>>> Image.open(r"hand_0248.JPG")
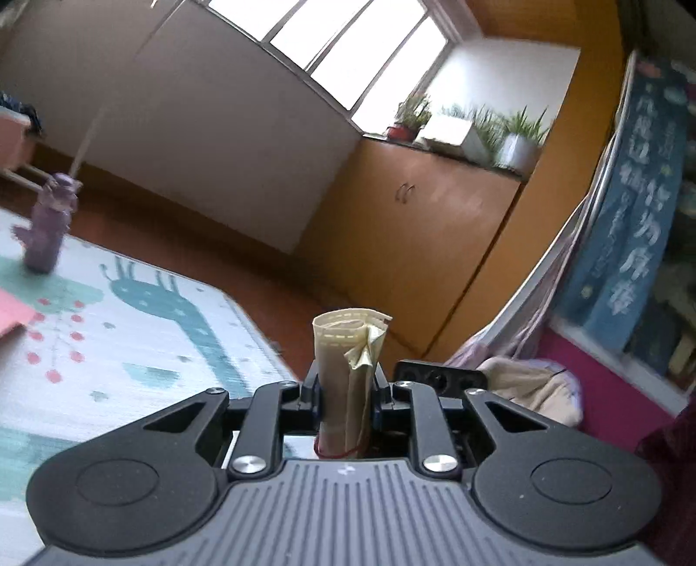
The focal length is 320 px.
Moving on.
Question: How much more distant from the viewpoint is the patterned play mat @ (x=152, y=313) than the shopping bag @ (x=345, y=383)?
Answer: Along the optical axis, the patterned play mat @ (x=152, y=313) is offset behind the shopping bag @ (x=345, y=383) by 0.50 m.

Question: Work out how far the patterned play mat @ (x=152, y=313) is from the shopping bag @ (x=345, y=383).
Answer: The segment joining the patterned play mat @ (x=152, y=313) and the shopping bag @ (x=345, y=383) has a length of 0.65 m.

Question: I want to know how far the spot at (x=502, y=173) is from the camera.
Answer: The distance between the lens and the spot at (x=502, y=173) is 1.23 m.

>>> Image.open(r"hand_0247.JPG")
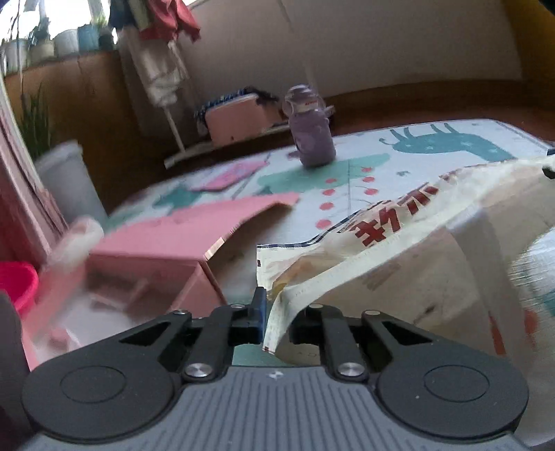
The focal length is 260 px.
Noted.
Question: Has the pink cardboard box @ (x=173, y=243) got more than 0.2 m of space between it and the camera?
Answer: yes

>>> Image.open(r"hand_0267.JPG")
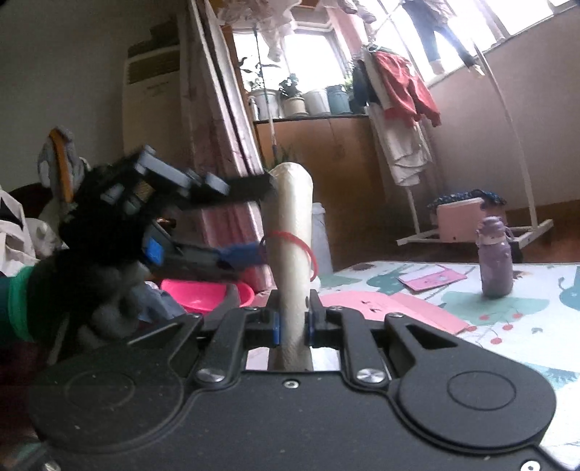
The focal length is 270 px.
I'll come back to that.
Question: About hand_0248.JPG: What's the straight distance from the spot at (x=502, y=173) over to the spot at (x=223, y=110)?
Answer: The distance separating the spot at (x=502, y=173) and the spot at (x=223, y=110) is roughly 1.32 m.

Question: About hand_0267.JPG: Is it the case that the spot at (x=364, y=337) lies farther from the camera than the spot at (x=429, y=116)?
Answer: no

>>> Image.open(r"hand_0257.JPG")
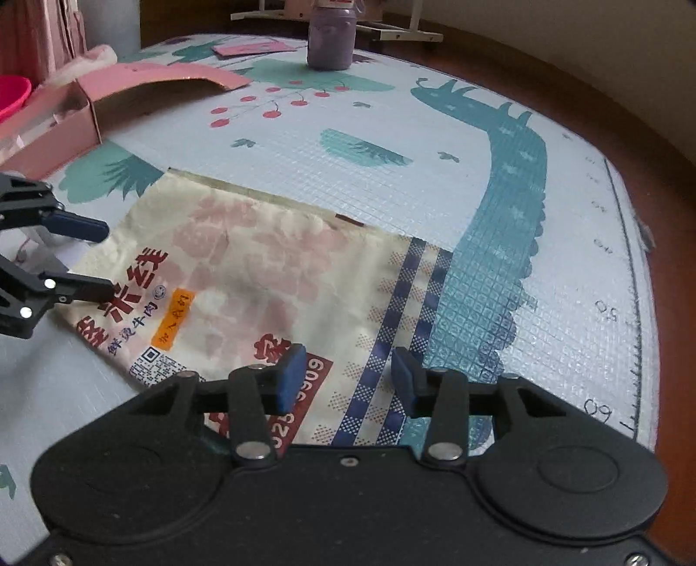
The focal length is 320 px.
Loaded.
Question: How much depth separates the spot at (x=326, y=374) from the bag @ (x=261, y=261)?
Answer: From the viewpoint, the bag @ (x=261, y=261) is farther than the spot at (x=326, y=374) by approximately 0.04 m.

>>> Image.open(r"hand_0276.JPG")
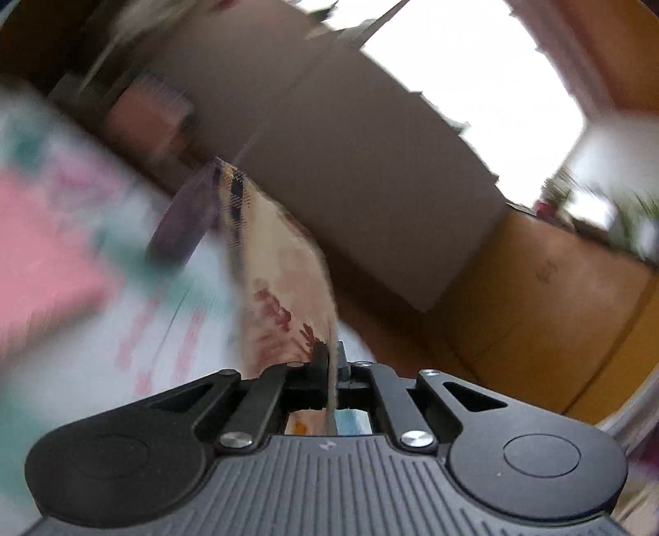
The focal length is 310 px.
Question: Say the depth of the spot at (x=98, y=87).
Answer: The range from the camera to the spot at (x=98, y=87) is 0.89 m.

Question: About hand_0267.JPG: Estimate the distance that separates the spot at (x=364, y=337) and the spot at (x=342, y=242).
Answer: Measured in 3D, the distance from the spot at (x=364, y=337) to the spot at (x=342, y=242) is 1.61 m.

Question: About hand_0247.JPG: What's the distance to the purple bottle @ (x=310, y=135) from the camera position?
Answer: Seen from the camera, the purple bottle @ (x=310, y=135) lies at a depth of 0.53 m.

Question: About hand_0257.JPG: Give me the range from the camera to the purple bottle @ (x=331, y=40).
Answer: The photo places the purple bottle @ (x=331, y=40) at a depth of 0.46 m.

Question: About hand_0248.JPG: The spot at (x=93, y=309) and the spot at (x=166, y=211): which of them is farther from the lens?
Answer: Of the spot at (x=93, y=309) and the spot at (x=166, y=211), the more remote from the camera is the spot at (x=166, y=211).

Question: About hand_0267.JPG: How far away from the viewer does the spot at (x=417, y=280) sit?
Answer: The estimated depth of the spot at (x=417, y=280) from the camera is 0.82 m.

